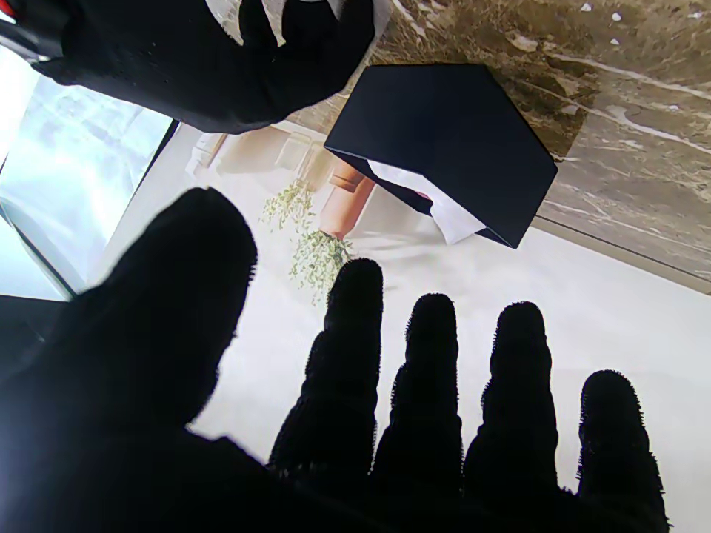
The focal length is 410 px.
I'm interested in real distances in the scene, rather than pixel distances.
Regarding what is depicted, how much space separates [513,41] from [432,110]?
6.2 cm

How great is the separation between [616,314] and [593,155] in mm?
314

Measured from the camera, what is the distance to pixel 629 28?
0.500ft

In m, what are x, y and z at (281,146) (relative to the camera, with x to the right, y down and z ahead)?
(-0.153, -0.252, 0.877)

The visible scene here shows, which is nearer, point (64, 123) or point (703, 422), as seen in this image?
point (703, 422)

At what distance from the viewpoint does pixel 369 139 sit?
28.4 cm

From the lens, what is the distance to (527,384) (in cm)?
10.9

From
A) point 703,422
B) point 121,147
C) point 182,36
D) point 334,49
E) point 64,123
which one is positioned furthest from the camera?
point 64,123

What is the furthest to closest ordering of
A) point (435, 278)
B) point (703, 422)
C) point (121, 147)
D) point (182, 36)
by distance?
1. point (121, 147)
2. point (435, 278)
3. point (703, 422)
4. point (182, 36)

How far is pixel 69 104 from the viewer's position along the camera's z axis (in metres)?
2.064

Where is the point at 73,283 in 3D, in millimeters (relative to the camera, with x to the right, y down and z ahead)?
(-1160, 70, 1784)

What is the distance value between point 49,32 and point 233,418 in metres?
0.739

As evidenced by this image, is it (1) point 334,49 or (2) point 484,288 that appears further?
(2) point 484,288

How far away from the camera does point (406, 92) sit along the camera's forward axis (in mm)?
274

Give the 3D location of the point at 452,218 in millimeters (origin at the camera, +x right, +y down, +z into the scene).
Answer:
(77, -37, 309)

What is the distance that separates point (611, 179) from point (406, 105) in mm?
164

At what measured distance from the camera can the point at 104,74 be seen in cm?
18.3

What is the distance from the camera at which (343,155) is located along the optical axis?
335 millimetres

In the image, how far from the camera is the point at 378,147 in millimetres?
272

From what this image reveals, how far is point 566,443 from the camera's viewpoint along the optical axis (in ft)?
1.595

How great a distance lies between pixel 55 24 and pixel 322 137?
1.972 feet

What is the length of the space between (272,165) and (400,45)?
2.125ft

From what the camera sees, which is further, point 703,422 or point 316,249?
point 316,249
